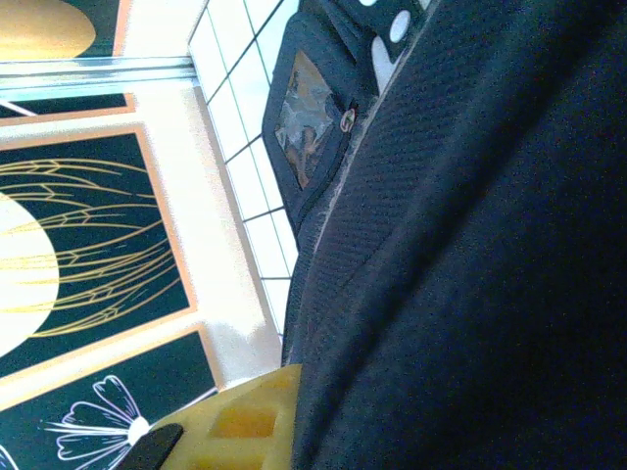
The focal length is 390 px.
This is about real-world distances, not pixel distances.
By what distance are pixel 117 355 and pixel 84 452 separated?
5.58 inches

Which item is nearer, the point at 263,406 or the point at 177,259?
the point at 263,406

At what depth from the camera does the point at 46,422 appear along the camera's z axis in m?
0.548

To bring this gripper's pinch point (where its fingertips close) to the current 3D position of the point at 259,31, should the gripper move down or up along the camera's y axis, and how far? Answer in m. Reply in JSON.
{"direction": "up", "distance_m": 0.275}

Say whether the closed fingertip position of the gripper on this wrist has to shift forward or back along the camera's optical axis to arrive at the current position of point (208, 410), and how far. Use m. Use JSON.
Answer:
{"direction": "back", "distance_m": 0.026}

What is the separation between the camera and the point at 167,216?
2.146ft

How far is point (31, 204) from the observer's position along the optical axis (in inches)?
22.01

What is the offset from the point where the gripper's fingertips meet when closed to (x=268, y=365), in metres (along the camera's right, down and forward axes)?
(-0.085, 0.204, 0.634)

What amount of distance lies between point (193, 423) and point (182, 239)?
636 millimetres

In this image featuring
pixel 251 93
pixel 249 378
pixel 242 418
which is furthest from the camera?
pixel 249 378

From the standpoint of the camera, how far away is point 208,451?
0.057 meters

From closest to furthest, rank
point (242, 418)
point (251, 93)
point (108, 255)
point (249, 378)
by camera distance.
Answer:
point (242, 418), point (251, 93), point (108, 255), point (249, 378)

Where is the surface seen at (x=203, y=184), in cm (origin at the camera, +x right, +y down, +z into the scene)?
(-19.6, -9.7, 68.8)

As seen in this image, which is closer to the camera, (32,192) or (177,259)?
(32,192)

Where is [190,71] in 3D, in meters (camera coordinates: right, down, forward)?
(-0.213, -0.291, 0.669)

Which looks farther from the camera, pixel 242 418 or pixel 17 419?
pixel 17 419

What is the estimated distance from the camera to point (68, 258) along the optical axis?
1.895ft

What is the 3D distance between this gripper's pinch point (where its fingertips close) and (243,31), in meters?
0.486

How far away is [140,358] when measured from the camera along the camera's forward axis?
0.617 m

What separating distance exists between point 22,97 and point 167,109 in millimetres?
204

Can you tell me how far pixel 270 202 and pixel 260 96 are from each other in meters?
0.141

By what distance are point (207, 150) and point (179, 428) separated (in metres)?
0.685

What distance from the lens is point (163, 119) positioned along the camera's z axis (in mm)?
663

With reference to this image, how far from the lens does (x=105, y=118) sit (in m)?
0.617

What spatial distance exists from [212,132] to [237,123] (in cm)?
16.8

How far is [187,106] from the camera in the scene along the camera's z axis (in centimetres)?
68.6

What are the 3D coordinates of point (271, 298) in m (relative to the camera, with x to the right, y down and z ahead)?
(-0.068, 0.097, 0.640)
